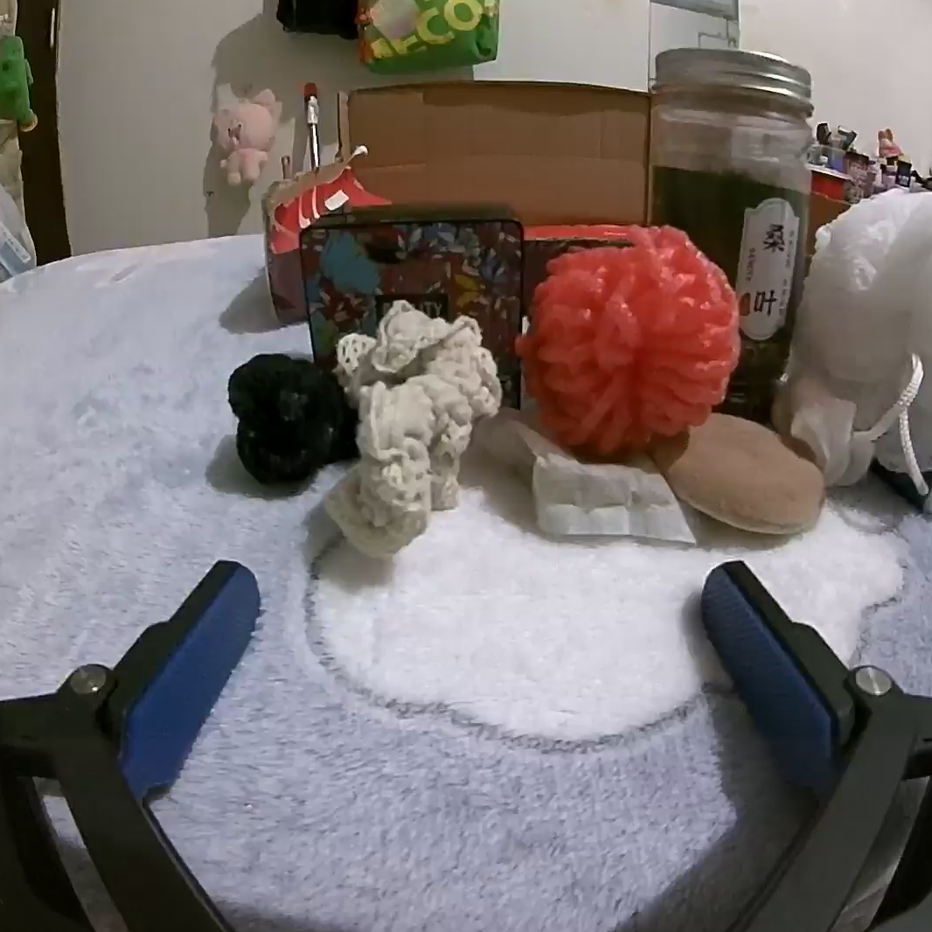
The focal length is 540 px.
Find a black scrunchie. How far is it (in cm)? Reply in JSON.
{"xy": [287, 420], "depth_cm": 12.7}
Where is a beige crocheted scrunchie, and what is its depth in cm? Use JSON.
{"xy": [409, 420], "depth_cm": 10.9}
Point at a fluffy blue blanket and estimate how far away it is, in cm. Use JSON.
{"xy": [42, 472], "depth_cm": 13.9}
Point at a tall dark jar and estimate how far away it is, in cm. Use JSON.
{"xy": [733, 219], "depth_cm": 14.4}
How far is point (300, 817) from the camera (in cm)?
6.4
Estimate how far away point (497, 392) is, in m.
0.136
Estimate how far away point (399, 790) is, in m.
0.071
